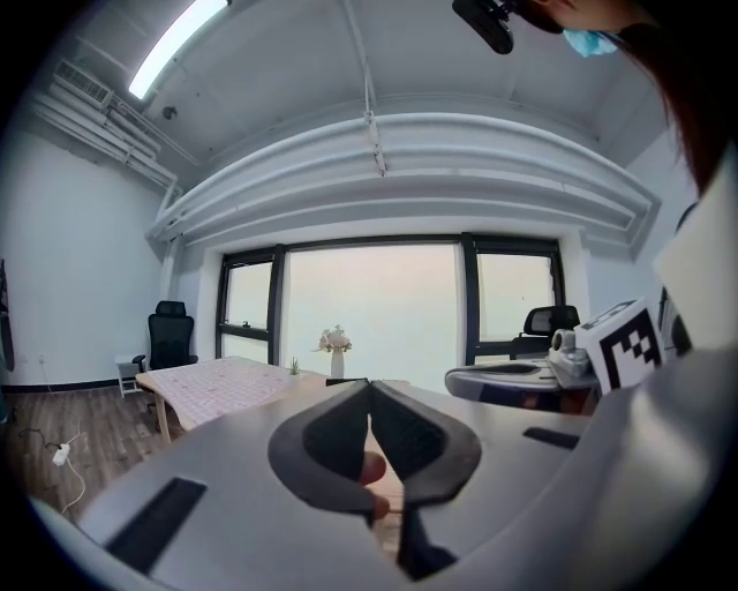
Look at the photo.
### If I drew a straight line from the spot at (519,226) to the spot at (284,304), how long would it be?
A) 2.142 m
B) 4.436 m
A

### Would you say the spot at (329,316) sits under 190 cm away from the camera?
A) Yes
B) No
A

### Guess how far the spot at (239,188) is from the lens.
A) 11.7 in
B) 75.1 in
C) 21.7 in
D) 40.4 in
D

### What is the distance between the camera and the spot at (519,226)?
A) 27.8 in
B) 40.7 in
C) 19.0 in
B

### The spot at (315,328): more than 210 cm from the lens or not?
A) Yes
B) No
B

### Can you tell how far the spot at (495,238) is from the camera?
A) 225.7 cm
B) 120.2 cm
B

